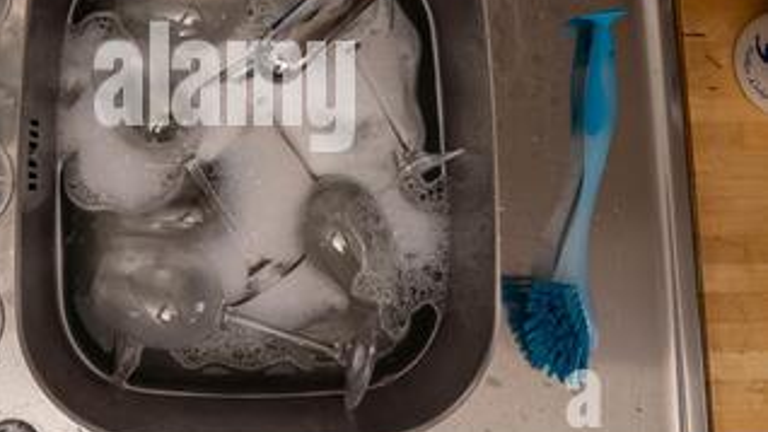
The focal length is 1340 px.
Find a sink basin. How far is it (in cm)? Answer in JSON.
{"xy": [445, 109], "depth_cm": 102.9}
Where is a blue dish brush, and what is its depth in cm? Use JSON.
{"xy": [566, 290], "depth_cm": 93.9}
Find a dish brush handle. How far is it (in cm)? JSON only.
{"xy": [592, 143], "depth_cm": 96.4}
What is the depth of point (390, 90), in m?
1.035
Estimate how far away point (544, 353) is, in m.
0.935
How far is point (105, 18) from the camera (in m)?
1.031
